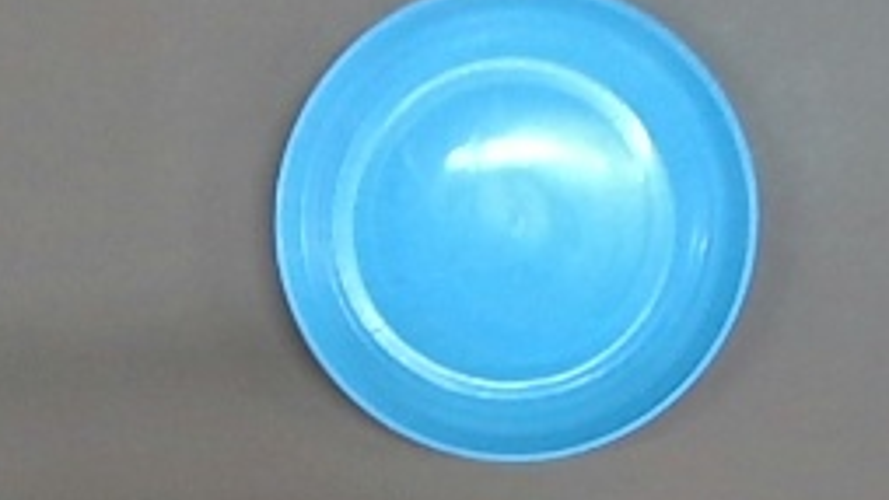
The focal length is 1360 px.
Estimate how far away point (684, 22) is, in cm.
56.9
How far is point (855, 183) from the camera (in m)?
0.58
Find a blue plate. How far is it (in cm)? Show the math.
Position in the image: (512, 190)
Endpoints: (278, 220), (757, 220)
Apparent size = 757 - 278 = 479 px
Physical size ≈ 19.7 cm
Distance from the camera = focal length * physical size / apparent size = 1360 * 19.7 / 479 = 55.9 cm
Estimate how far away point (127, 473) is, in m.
0.59
